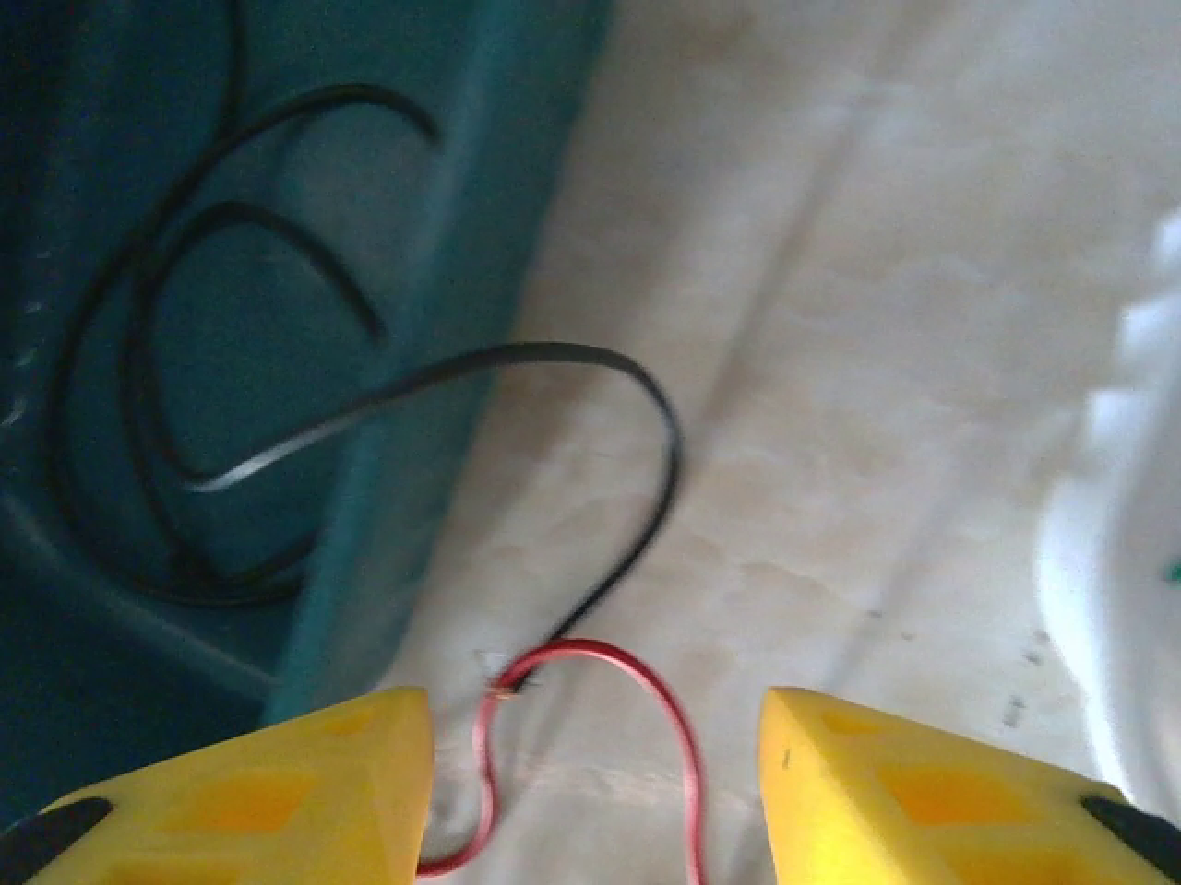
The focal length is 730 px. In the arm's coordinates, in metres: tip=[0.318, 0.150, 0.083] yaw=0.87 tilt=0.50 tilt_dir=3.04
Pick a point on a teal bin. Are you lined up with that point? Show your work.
Teal bin: at (124, 681)
Spot straight below the gripper: (689, 592)
Gap right in the image ≈ -0.141 m
Gap up in the image ≈ -0.026 m
Image right, in the arm's axes = (cos(yaw), sin(yaw)) = (cos(0.87), sin(0.87)) = (0.645, 0.764)
Image up, in the arm's axes = (-sin(yaw), cos(yaw)) = (-0.764, 0.645)
Move = gap right * image right + gap up * image up = -0.141 * (0.645, 0.764) + (-0.026) * (-0.764, 0.645) = (-0.071, -0.124) m
New position = tip + move = (0.318, 0.150) + (-0.071, -0.124) = (0.247, 0.026) m
Distance to move = sqrt((-0.071)^2 + (-0.124)^2) = 0.143 m
Lined up (within 0.02 m)? 0.143 >= 0.02, so no
